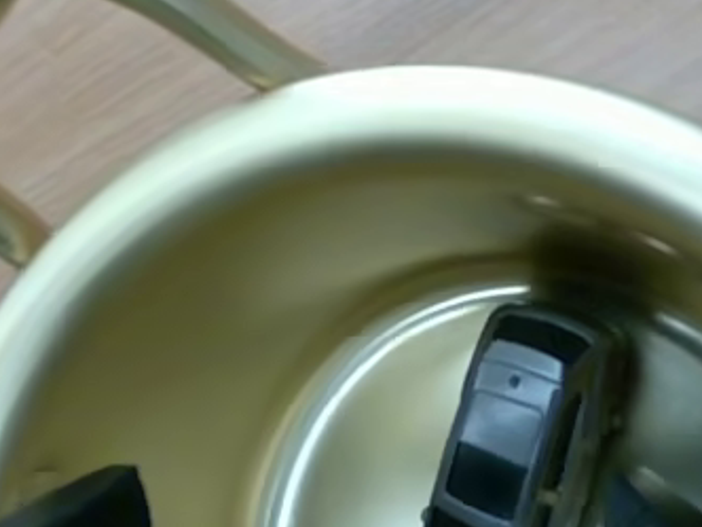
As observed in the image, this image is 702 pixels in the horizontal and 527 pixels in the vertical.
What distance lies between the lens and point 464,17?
6.90 inches

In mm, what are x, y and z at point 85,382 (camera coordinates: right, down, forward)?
(-42, 19, 137)

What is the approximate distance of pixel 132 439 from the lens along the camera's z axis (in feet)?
0.494

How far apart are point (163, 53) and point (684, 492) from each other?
0.163 m

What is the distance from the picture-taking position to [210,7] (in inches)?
4.34

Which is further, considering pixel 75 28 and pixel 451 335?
pixel 75 28

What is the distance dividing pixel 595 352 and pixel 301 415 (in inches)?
2.64

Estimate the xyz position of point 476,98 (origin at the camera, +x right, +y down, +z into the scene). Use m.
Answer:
(0.015, -0.019, 0.095)

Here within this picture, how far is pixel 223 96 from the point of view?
20.7 cm

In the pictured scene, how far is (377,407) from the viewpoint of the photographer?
170 mm

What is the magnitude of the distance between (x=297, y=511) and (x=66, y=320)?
0.072 metres

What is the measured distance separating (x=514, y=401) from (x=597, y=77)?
6.9 centimetres

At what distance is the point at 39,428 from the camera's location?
0.137 metres

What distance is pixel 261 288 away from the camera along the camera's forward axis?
0.470 feet

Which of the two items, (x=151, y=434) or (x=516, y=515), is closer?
(x=516, y=515)

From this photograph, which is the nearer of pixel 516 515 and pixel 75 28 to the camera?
pixel 516 515

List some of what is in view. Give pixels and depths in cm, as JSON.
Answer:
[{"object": "car", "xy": [516, 481], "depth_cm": 12.8}, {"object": "pot", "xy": [104, 316], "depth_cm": 13.0}]

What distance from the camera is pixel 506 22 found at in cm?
17.0
